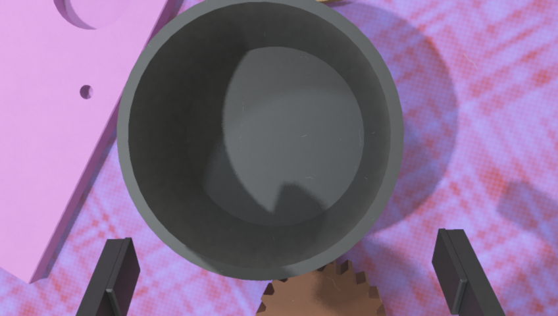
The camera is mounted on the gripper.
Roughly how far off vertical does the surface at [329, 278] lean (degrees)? 90°
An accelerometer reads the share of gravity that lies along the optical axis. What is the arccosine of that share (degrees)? 8°
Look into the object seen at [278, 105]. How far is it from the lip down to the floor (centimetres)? 4.6 cm
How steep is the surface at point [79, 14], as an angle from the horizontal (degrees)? 0°
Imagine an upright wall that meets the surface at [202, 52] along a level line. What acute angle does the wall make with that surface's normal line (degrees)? 79°
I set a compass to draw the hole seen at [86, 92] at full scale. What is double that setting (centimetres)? 0.7 cm
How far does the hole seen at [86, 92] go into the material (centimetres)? 0.4 cm
